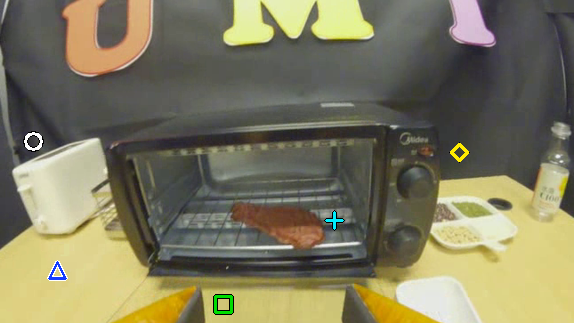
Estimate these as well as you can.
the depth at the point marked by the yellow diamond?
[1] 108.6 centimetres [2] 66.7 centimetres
[2] 66.7 centimetres

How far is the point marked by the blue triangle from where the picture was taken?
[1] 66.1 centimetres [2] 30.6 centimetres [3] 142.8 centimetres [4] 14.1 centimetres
[2] 30.6 centimetres

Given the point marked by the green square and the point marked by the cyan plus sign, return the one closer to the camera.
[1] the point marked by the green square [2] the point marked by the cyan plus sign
[1] the point marked by the green square

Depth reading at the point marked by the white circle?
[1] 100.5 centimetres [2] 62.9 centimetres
[2] 62.9 centimetres

